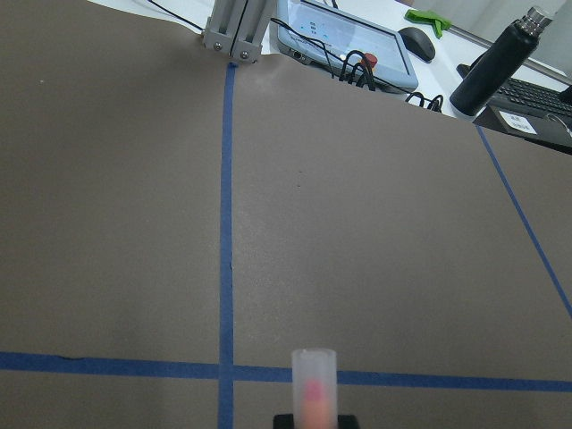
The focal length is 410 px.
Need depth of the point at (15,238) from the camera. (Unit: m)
0.280 metres
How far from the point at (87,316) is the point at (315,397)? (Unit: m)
0.183 metres
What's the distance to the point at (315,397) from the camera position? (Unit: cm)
15.0 centimetres
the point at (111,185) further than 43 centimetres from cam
No
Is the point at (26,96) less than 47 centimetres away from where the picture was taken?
Yes
